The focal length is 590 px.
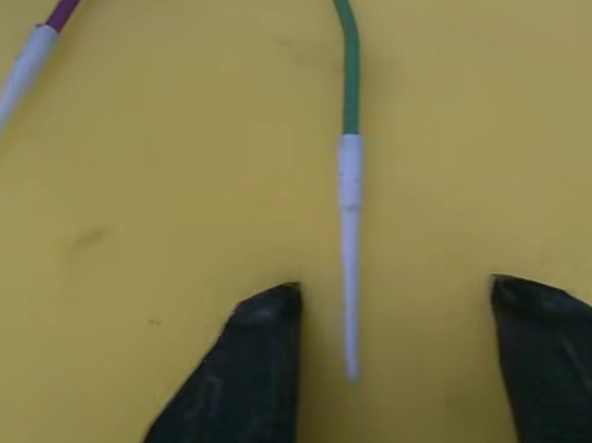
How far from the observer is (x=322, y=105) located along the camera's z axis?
120mm

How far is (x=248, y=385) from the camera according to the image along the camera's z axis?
70mm

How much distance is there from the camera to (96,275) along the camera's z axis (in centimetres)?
10.6

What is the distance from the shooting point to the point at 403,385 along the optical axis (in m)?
0.096

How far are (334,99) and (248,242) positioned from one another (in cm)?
3.6

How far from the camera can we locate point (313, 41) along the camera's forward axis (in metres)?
0.128

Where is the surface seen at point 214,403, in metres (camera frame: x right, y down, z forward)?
(-0.009, 0.021, 0.068)

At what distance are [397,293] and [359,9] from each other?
0.223 feet

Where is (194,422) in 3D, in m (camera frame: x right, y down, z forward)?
(-0.011, 0.023, 0.066)

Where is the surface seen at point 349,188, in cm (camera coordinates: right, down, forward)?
(1.0, -0.6, 11.0)

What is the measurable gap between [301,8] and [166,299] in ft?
0.237

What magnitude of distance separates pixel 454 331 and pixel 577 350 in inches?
1.28

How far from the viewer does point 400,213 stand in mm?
110

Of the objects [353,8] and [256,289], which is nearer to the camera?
[256,289]

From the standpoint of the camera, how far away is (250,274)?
10.5cm

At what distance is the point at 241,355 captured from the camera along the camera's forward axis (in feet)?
0.246

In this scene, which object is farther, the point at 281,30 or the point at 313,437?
the point at 281,30

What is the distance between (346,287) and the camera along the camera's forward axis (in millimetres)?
104

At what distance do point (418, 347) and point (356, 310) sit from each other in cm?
1.2

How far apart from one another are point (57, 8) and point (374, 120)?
68 millimetres

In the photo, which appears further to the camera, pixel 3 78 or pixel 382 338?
pixel 3 78
